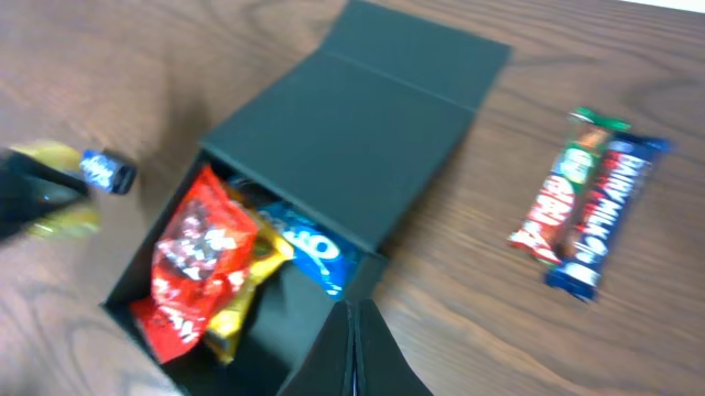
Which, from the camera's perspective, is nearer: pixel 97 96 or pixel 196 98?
pixel 196 98

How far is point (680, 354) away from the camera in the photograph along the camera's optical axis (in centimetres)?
26.2

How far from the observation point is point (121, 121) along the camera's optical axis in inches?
19.51

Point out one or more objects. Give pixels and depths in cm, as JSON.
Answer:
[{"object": "yellow packet", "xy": [245, 299], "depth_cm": 34.8}]

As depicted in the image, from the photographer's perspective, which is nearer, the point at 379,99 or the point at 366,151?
the point at 366,151

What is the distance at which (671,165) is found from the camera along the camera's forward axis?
0.290 meters

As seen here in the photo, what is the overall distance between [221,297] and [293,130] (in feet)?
0.553

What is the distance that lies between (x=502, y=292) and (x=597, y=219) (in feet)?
0.309

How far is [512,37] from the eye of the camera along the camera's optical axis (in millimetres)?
355

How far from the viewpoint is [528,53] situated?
1.138 ft

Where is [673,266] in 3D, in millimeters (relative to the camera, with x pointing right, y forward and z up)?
(252, 275, -55)

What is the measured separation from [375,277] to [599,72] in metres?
0.278

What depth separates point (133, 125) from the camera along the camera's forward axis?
1.596 feet

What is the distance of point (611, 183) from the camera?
0.927 feet

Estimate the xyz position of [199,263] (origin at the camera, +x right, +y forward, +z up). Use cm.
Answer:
(-13.3, 31.8, -6.0)

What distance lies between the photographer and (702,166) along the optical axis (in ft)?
0.932

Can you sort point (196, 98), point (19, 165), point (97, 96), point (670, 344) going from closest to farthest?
point (670, 344)
point (19, 165)
point (196, 98)
point (97, 96)

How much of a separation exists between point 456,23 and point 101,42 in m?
0.530
